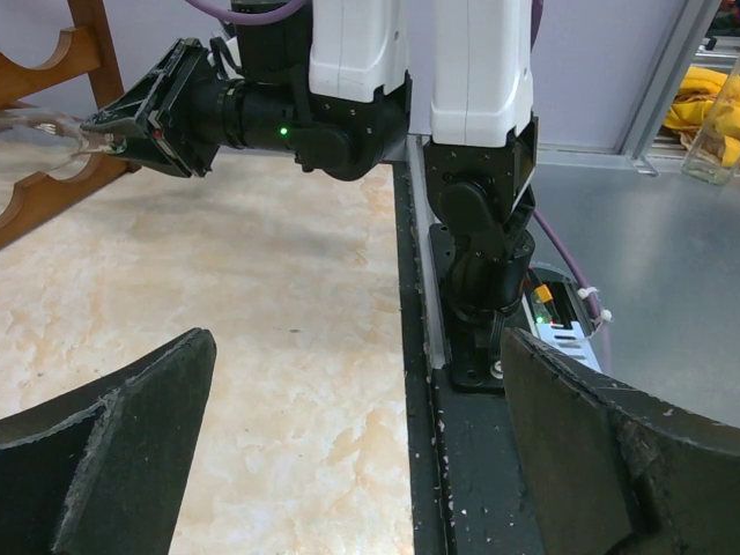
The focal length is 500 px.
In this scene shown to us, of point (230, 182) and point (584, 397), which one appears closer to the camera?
point (584, 397)

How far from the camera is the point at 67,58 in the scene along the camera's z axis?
0.441 m

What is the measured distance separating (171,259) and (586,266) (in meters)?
0.394

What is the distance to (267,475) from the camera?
30.4 centimetres

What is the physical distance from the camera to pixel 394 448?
326 mm

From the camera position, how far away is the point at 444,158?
33.4cm

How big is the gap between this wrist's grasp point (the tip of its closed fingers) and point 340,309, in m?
0.270

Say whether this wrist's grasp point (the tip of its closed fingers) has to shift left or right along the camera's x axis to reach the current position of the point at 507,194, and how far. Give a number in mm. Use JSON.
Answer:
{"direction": "right", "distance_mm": 94}

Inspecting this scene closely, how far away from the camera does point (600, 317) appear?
42.3cm

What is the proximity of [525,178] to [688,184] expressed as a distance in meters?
0.407

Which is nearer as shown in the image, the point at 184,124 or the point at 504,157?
the point at 504,157

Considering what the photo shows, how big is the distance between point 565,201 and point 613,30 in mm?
214

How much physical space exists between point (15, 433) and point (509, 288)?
352 millimetres

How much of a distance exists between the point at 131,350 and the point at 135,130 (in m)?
0.184

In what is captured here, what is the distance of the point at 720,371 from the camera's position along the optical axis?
0.402m

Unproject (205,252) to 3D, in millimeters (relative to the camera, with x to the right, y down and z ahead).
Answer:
(-153, -23, 458)

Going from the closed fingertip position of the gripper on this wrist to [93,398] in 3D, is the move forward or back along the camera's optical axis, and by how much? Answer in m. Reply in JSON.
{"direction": "back", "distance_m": 0.058}

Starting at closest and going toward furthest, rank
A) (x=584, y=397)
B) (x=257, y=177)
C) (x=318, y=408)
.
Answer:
(x=584, y=397), (x=318, y=408), (x=257, y=177)

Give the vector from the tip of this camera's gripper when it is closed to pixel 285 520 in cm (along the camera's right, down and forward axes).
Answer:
(-4.4, 12.0, 13.5)

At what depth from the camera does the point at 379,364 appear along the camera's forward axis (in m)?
0.377

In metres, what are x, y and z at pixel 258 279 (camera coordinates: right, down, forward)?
(-0.099, 0.002, 0.438)

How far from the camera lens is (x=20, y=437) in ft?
0.229

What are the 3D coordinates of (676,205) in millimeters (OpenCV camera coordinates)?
(360, -85, 593)

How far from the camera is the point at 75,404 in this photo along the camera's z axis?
0.089 meters

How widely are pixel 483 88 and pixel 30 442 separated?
0.293 meters

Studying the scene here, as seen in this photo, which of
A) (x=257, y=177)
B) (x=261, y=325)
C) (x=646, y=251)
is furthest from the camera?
(x=257, y=177)
